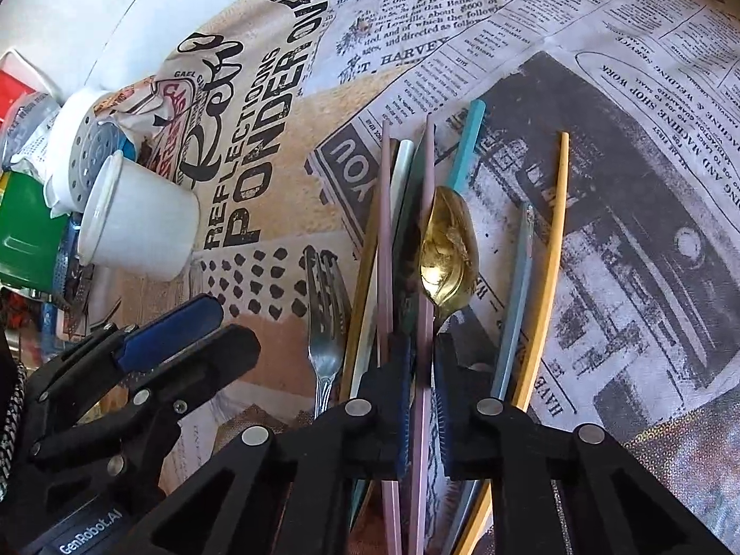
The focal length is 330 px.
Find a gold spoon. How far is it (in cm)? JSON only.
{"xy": [447, 248], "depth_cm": 11.5}
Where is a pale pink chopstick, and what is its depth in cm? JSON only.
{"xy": [415, 507], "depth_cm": 11.0}
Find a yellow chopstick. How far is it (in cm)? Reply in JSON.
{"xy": [521, 395], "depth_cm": 11.0}
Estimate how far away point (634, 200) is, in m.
0.113
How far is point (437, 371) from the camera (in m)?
0.097
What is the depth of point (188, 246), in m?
0.216
